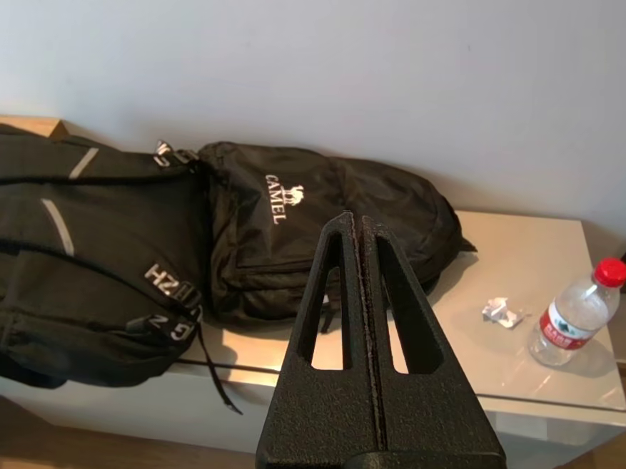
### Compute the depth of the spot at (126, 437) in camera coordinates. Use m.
1.141

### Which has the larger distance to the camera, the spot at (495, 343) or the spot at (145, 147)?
spot at (145, 147)

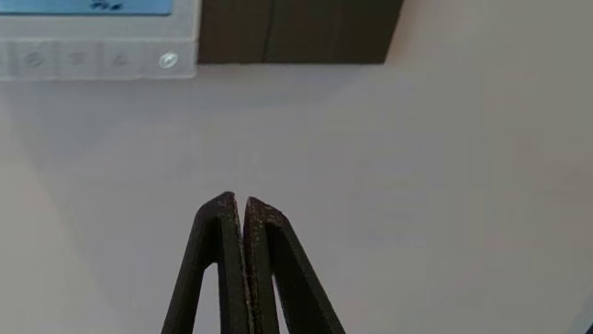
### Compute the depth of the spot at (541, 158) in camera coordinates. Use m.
0.357

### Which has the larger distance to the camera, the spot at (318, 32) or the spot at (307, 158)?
spot at (307, 158)

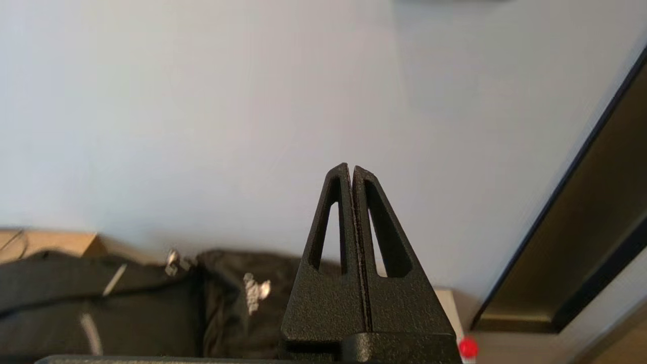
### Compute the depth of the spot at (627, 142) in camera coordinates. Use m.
0.597

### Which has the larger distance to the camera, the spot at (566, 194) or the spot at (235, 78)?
spot at (566, 194)

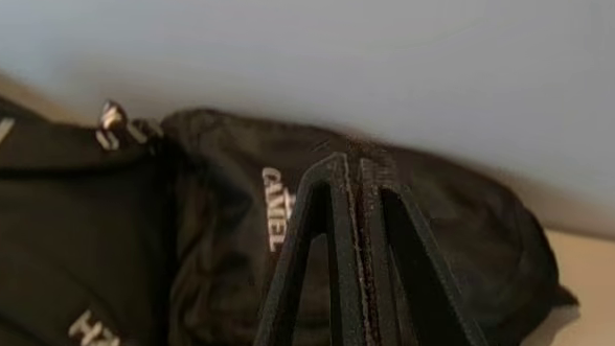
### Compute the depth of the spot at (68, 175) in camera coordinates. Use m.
0.630

